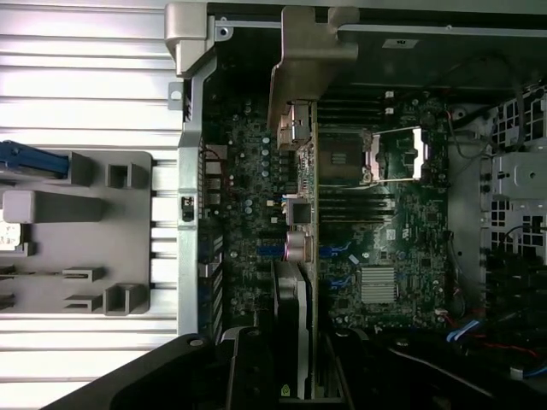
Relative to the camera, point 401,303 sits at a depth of 42 centimeters.
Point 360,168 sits 42 centimeters from the camera.
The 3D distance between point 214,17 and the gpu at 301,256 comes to 22 centimeters.
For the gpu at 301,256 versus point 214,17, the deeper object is point 214,17.
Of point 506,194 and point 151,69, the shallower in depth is point 506,194.
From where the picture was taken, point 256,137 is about 42 centimeters away.
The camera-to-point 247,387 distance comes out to 8 centimeters.
